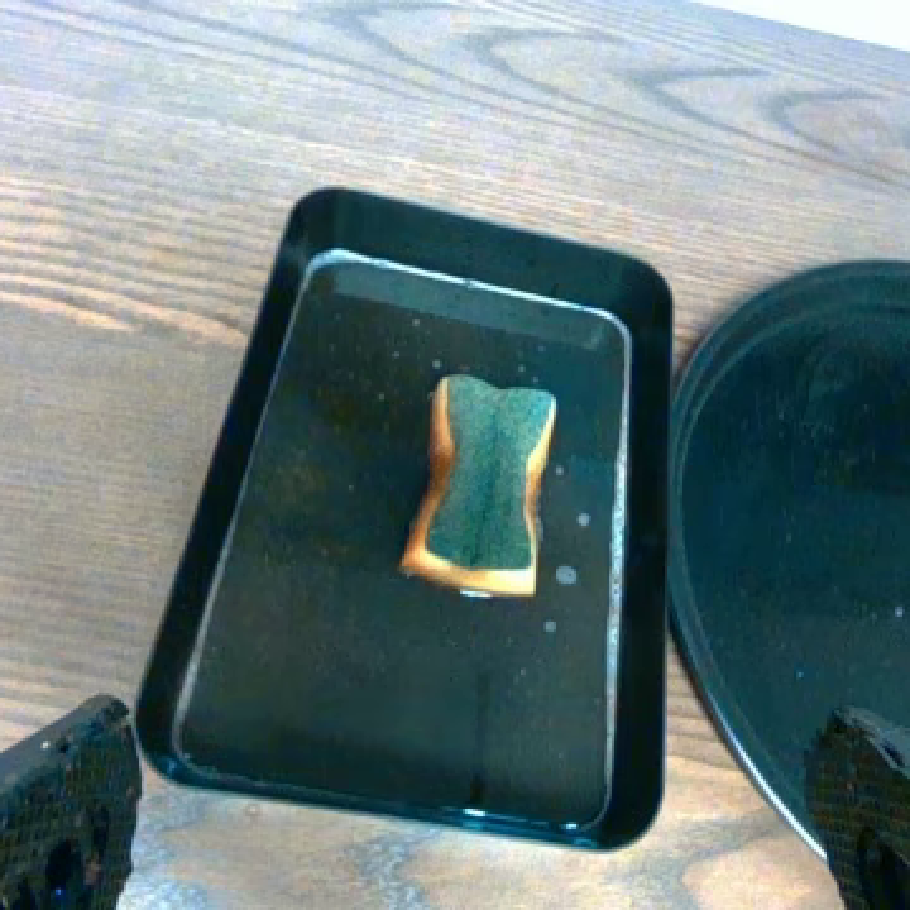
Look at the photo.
depth at the rectangular tray at (x=360, y=691): 32.4 centimeters
the rectangular tray at (x=360, y=691) lateral side: Left
end effector to the sponge at (x=473, y=539) axial: 21.5 centimeters
